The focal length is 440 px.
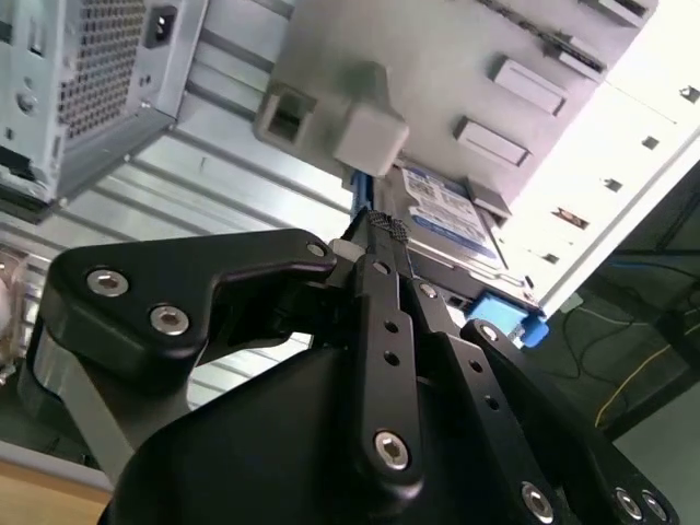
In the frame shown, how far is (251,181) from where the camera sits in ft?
1.21

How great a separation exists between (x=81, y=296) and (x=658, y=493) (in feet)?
0.36

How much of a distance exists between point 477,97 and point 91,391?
0.32 metres

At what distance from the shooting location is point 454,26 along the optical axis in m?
0.29

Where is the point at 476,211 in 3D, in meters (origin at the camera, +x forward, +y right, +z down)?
(0.312, 0.092, -0.035)

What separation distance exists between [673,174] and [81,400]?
0.42 m

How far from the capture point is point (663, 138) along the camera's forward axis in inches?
13.17

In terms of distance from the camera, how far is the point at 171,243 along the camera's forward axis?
3.45 inches

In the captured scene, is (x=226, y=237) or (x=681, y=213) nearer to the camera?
(x=226, y=237)

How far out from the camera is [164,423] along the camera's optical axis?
6.6 centimetres

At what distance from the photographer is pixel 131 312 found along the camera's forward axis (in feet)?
0.23

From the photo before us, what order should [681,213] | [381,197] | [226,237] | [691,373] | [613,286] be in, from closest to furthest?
[226,237]
[381,197]
[681,213]
[613,286]
[691,373]

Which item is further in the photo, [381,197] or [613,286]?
[613,286]

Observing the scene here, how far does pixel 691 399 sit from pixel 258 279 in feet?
6.25

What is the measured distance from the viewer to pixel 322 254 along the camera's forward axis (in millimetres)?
115

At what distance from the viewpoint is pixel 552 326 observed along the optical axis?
1.45 meters

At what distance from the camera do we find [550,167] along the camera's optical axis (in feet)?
1.15

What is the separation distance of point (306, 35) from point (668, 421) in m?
1.85

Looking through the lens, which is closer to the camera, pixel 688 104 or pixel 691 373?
pixel 688 104

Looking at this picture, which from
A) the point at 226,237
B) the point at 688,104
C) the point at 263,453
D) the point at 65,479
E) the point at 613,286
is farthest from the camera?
the point at 613,286

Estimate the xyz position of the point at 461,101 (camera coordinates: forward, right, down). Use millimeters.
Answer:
(318, 83, -117)

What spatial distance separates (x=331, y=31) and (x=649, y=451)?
6.212 ft

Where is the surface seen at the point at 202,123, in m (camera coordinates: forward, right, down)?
(0.344, -0.115, -0.109)
